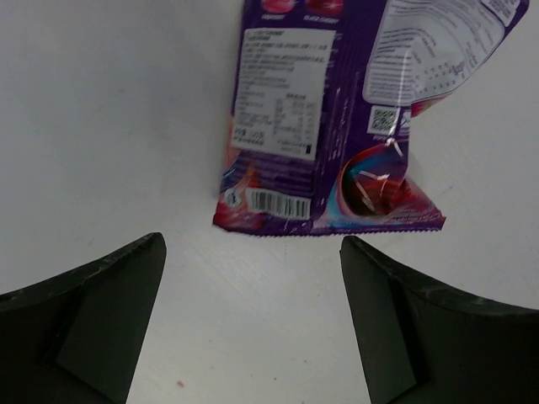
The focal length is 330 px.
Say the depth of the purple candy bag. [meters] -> 0.156 metres, roughly.
